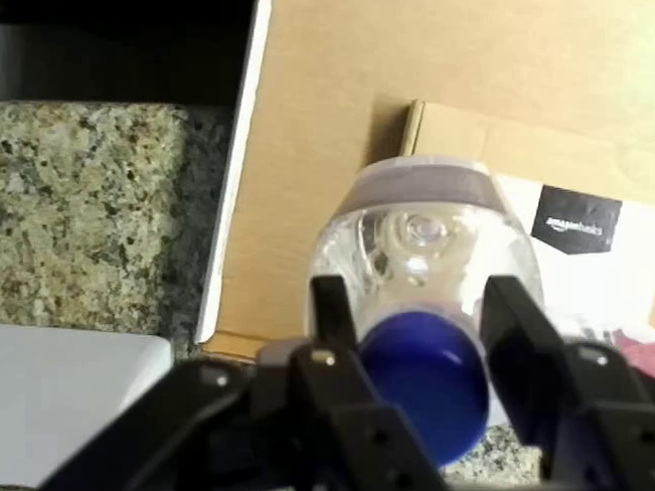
Question: I want to know how far the shallow cardboard tray at column 596, row 25 is from point column 462, row 79.
(A) 0.052 m
(B) 0.028 m
(C) 0.096 m
Answer: (C) 0.096 m

Question: Judging by depth only, is the bottle at column 424, row 232 nearer to the viewer than the shallow cardboard tray at column 596, row 25?
(A) Yes
(B) No
Answer: (A) Yes

Question: Guess how far point column 462, row 79 is from the lens.
(A) 1.072 m
(B) 0.497 m
Answer: (B) 0.497 m

Question: Camera-to-point column 604, row 303 range?
(A) 0.295 m
(B) 0.492 m
(C) 0.106 m
(D) 0.177 m
Answer: (B) 0.492 m

Question: please estimate depth for point column 399, row 189
(A) 0.636 m
(B) 1.126 m
(C) 0.203 m
(D) 0.360 m
Answer: (C) 0.203 m

